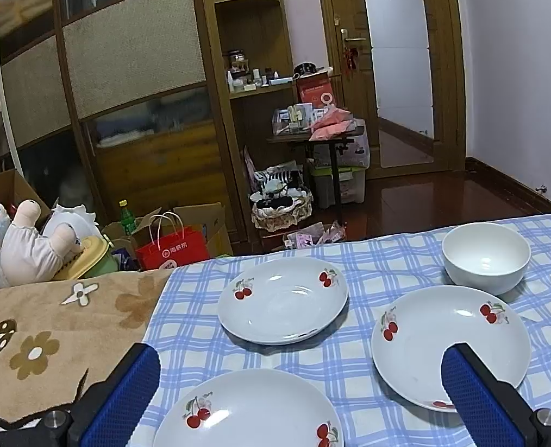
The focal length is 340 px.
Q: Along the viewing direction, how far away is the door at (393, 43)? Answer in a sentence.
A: Judging by eye, the door at (393, 43) is 181 cm from the camera.
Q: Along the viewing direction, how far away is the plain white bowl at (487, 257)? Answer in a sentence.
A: Judging by eye, the plain white bowl at (487, 257) is 44 cm from the camera.
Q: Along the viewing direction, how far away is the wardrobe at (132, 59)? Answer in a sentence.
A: Judging by eye, the wardrobe at (132, 59) is 124 cm from the camera.
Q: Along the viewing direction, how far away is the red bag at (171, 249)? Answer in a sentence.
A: Judging by eye, the red bag at (171, 249) is 109 cm from the camera.
